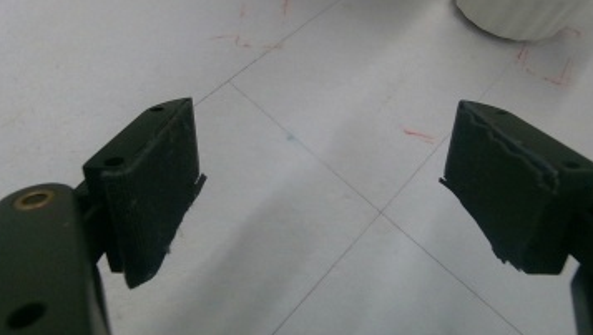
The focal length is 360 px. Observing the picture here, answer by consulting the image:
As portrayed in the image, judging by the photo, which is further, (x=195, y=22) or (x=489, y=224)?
(x=195, y=22)

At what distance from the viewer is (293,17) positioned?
0.190 meters

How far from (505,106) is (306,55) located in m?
0.099

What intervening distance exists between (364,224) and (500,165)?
0.071 m

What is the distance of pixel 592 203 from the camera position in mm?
68

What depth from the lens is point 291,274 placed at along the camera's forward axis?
0.134m

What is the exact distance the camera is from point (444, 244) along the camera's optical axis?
0.140m

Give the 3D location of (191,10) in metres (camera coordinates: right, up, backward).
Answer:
(-0.056, 0.084, -0.189)

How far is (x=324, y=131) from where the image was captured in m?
0.161

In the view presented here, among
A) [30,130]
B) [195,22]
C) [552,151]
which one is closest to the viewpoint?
[552,151]

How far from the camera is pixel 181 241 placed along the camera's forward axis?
137mm

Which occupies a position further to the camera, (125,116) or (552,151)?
(125,116)

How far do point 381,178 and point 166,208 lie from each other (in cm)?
9.2

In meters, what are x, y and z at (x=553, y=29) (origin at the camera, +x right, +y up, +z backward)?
(0.128, 0.069, -0.175)

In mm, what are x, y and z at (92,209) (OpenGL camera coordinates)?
(-43, -9, -75)

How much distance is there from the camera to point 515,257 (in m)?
0.077

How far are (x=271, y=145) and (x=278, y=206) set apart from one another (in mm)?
28

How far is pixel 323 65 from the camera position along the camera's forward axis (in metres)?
0.177

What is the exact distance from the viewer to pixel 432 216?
14.5 centimetres

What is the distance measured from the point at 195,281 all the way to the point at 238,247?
0.062 ft

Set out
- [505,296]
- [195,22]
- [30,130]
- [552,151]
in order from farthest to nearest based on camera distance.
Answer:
[195,22] → [30,130] → [505,296] → [552,151]

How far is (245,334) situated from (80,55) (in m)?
0.150

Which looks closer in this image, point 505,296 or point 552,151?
point 552,151
